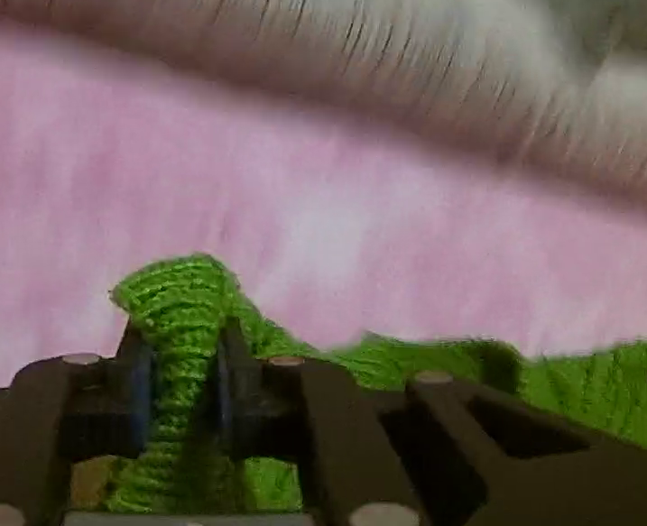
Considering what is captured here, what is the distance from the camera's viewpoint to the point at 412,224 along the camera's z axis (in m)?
0.348

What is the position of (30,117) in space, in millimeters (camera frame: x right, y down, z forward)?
(-115, -56, 248)

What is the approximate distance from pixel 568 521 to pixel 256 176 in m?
0.253

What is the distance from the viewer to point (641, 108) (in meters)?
0.433

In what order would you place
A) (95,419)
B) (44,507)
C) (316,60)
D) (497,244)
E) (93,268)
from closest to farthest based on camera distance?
(44,507), (95,419), (93,268), (316,60), (497,244)

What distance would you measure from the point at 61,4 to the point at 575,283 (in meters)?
0.331

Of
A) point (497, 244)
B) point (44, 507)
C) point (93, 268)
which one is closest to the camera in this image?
point (44, 507)

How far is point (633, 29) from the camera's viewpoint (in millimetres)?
403

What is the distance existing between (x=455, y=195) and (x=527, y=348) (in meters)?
0.095

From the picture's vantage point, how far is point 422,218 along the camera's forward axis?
0.355 m

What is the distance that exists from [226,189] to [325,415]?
8.23 inches

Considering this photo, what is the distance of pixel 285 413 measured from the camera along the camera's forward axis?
4.02 inches

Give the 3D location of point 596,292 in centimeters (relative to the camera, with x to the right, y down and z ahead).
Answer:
(17.6, 2.3, 41.8)

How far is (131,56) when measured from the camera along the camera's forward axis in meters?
0.299

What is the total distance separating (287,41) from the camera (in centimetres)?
31.5

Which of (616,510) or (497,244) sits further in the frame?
(497,244)

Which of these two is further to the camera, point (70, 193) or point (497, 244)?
point (497, 244)

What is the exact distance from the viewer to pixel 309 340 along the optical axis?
27.2 cm

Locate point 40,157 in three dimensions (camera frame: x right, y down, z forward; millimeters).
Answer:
(-107, -39, 242)

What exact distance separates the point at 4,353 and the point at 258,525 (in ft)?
0.529

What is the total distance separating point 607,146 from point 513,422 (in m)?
0.407

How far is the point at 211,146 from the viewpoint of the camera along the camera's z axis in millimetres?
296

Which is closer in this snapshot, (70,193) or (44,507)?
(44,507)
